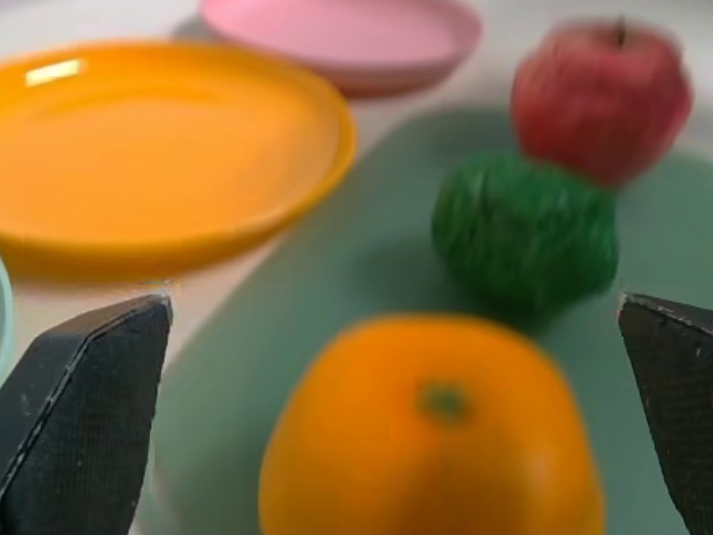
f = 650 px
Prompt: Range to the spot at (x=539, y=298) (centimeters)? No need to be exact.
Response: 21

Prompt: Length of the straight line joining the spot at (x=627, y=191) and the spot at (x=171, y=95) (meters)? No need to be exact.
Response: 0.24

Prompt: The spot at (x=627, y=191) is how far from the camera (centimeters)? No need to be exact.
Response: 31

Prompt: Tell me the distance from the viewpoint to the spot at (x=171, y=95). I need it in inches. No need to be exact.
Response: 14

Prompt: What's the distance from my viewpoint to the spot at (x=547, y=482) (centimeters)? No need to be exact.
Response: 12

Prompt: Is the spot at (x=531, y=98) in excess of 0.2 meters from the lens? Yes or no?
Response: yes

